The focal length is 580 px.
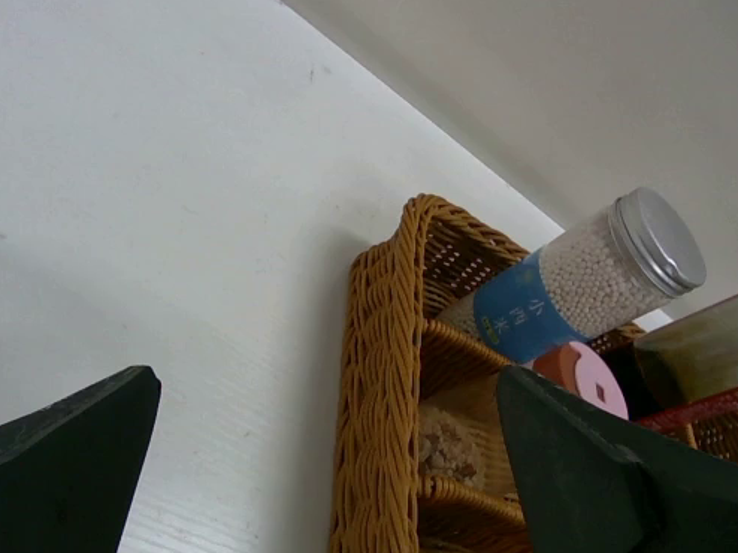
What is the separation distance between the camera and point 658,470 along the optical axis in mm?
79

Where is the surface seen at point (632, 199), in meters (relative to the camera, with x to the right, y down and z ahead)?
(0.130, -0.037, 0.294)

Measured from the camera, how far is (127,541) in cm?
21.5

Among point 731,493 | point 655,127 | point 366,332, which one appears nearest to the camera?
point 731,493

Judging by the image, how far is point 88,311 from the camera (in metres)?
0.25

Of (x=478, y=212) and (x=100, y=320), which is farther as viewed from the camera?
(x=478, y=212)

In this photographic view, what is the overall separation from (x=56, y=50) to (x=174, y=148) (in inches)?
3.17

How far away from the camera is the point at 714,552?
6.2cm

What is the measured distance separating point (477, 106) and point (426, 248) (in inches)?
10.01

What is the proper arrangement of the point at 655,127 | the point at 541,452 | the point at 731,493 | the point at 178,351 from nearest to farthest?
the point at 731,493, the point at 541,452, the point at 178,351, the point at 655,127

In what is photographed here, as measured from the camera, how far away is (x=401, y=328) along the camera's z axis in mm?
283

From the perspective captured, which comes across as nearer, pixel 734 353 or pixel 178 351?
pixel 178 351

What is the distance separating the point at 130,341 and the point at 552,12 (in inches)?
17.31

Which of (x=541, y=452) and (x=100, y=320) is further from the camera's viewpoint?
(x=100, y=320)

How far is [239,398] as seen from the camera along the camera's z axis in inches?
10.98

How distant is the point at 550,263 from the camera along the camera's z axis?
316 mm

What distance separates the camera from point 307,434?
0.959ft

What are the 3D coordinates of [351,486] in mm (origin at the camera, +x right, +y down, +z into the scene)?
(-8, 99, 270)

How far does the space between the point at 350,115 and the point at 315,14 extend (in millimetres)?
120

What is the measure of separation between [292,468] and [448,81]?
41.8 cm

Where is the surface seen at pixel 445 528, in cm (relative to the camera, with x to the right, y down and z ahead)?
(3.8, 12.4, 28.0)

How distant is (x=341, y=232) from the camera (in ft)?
1.28

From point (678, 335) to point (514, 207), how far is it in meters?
0.23
